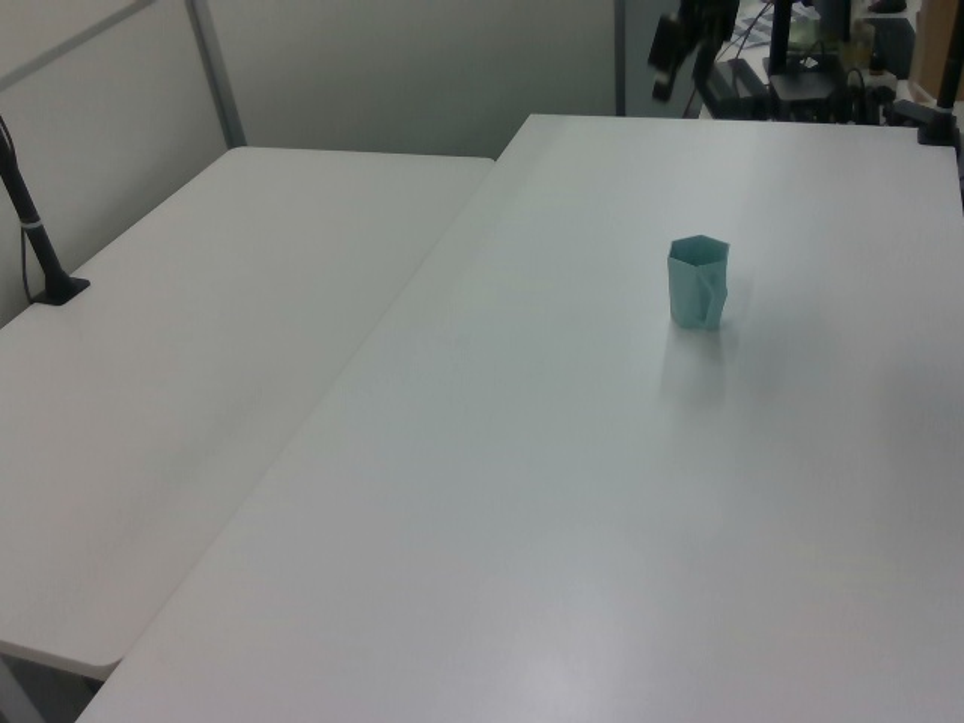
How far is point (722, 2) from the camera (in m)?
1.02
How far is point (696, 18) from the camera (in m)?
1.04
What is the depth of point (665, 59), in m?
1.04
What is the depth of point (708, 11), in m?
1.05
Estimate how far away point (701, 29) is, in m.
1.05
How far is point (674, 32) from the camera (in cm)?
102.1
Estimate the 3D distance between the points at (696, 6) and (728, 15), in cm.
9.7
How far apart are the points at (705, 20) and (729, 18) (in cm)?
7.8
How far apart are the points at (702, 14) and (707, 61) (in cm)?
9.5
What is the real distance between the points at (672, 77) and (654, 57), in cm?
3.7
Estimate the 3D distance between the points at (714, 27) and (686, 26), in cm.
5.8
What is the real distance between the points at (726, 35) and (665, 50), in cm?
11.2
